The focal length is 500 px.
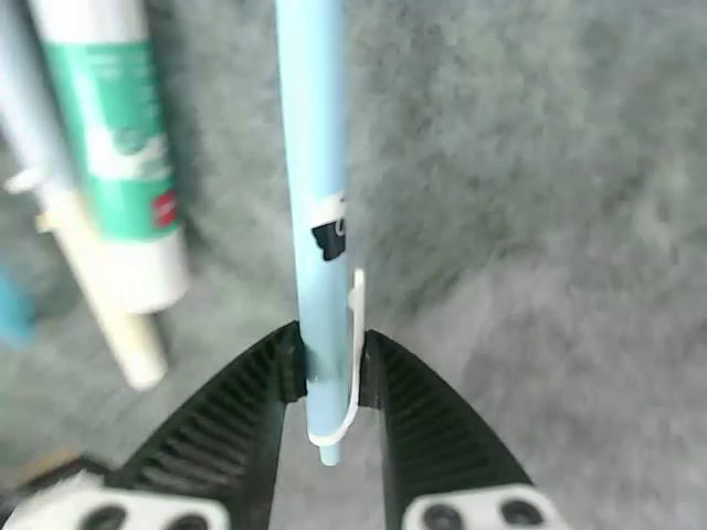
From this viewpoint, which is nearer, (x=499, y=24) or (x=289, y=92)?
(x=289, y=92)

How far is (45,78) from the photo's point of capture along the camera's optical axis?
5.11 inches

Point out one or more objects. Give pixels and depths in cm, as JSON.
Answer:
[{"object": "light-blue pen", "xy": [315, 166], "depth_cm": 9.8}]

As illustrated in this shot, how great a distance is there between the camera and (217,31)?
4.70 inches

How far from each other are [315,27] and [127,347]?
12.5 centimetres

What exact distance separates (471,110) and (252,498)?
0.099 meters

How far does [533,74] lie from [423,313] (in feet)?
0.246

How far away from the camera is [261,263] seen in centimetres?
15.4

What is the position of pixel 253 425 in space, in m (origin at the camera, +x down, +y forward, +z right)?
(0.031, 0.095, -0.021)

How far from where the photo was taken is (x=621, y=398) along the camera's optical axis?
0.557 ft

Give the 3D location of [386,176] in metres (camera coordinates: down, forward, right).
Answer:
(-0.024, 0.135, 0.006)

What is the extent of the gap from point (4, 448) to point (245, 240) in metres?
0.161

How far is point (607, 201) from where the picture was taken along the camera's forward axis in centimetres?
13.3

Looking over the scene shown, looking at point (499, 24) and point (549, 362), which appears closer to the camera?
point (499, 24)

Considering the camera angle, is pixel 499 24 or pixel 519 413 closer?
pixel 499 24

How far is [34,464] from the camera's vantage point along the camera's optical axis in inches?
8.56

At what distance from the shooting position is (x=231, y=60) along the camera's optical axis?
0.123 m

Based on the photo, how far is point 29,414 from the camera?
20.1cm
